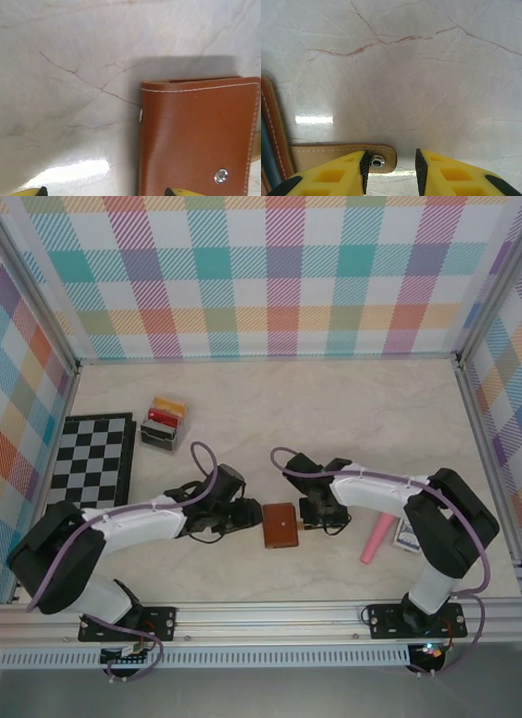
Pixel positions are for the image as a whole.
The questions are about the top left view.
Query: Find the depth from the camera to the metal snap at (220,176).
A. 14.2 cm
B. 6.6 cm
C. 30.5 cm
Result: A.
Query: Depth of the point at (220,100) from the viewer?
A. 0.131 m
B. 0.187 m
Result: A.
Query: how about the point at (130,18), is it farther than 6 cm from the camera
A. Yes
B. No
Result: A.
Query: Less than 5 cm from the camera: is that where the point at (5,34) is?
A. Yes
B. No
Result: B.
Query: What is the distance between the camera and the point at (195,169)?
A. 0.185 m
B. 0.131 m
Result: B.
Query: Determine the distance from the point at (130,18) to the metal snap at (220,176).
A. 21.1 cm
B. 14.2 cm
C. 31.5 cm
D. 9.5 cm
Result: D.
